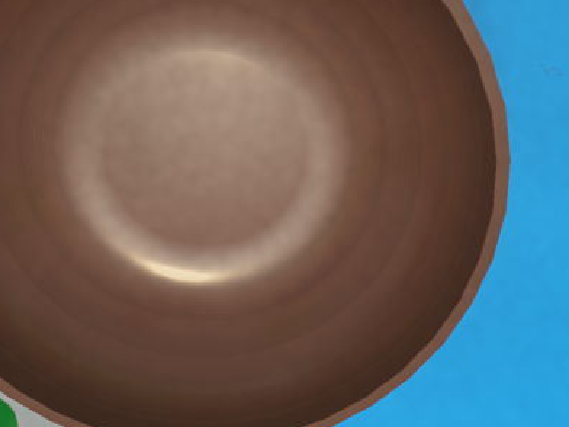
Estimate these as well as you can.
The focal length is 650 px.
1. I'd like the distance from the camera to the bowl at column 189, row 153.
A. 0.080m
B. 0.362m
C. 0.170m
C
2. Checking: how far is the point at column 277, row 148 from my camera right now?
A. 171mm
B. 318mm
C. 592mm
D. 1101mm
A
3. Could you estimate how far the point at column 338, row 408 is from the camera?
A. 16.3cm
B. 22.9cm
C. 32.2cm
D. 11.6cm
A
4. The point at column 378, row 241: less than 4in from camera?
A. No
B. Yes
A
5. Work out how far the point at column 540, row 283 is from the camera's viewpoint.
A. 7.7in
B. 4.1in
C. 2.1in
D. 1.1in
A
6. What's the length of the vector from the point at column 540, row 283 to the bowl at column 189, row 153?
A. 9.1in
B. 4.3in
B
